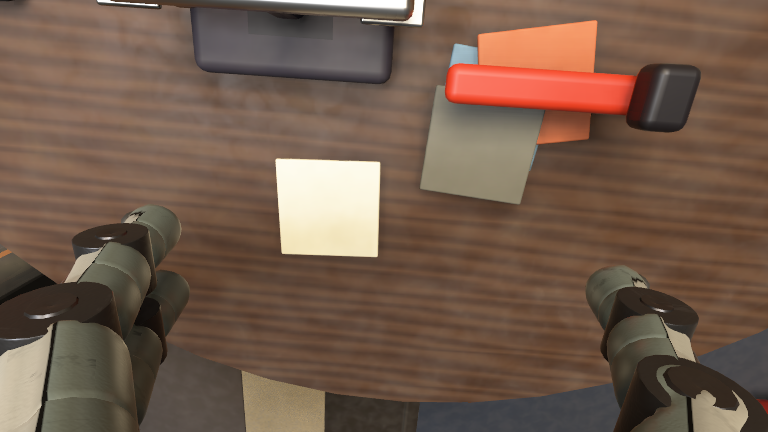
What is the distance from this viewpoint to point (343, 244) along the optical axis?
372mm

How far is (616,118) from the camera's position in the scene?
0.333 m

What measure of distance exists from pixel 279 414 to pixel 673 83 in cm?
156.9

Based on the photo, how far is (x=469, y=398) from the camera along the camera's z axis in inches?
17.38

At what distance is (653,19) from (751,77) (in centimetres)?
10.1

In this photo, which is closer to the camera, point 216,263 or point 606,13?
point 606,13

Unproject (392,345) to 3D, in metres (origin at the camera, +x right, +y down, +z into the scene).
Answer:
(0.009, 0.141, 0.418)

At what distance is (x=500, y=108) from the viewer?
0.315 m

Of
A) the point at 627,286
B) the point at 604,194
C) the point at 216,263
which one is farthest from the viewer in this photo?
the point at 216,263

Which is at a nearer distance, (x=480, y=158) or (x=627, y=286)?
(x=627, y=286)

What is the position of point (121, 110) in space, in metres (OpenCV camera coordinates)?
(-0.230, -0.092, 0.337)

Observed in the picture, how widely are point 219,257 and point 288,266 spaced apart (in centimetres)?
6.9

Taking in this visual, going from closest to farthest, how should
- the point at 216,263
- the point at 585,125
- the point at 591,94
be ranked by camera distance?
the point at 591,94
the point at 585,125
the point at 216,263

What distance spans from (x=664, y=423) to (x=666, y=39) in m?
0.354

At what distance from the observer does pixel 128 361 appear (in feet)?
0.213

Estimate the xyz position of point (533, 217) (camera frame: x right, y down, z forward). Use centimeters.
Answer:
(14.2, 0.1, 36.5)

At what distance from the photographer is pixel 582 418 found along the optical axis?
143.3 centimetres

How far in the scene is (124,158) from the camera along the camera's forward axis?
35.1 centimetres

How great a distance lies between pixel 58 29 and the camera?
315 millimetres

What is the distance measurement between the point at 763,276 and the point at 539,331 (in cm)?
22.3

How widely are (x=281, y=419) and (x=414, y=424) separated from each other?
19.86 inches

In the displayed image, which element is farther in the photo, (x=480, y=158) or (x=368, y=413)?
(x=368, y=413)

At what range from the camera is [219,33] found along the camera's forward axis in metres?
0.298
